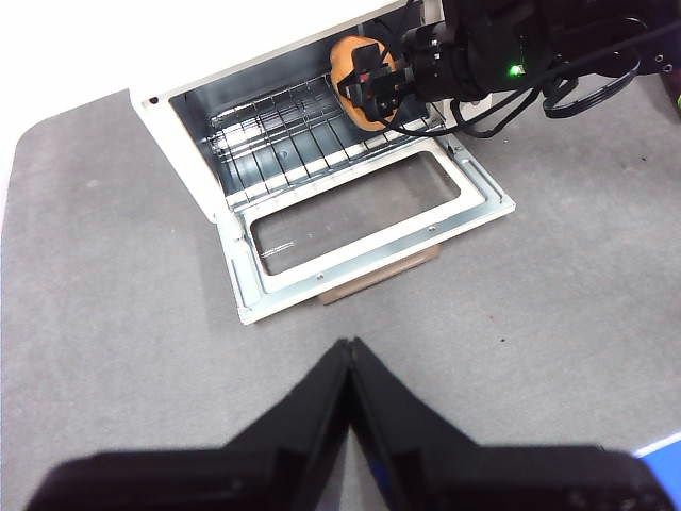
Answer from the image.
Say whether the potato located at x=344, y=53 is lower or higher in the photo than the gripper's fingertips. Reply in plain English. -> In the photo, the potato located at x=344, y=53 appears higher than the gripper's fingertips.
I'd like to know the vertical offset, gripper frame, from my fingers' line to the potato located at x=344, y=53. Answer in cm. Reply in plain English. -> Measured in the wrist cam image, the potato located at x=344, y=53's vertical distance from the end effector's aim line is 9.2 cm up.
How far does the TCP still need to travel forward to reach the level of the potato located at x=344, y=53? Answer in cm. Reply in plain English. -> Looking down the gripper's axis, the fingertips are behind the potato located at x=344, y=53 by 43.2 cm.
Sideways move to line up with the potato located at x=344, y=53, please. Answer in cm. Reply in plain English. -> The horizontal offset in the image from the tool tip to the potato located at x=344, y=53 is 0.6 cm left.
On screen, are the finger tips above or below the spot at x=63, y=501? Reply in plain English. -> The finger tips appear above the spot at x=63, y=501 in the 2D image.
